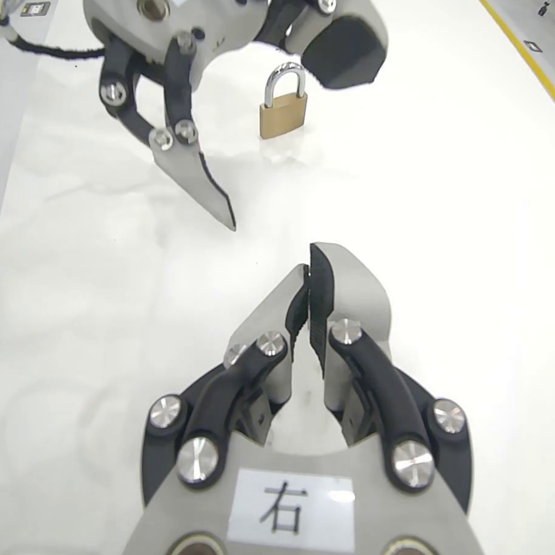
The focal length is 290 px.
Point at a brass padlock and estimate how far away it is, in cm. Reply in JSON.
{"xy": [282, 115], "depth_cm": 25.3}
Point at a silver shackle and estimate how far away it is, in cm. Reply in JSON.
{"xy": [290, 68], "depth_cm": 22.3}
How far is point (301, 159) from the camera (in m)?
0.261
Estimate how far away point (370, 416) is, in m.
0.072
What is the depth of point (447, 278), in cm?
22.8
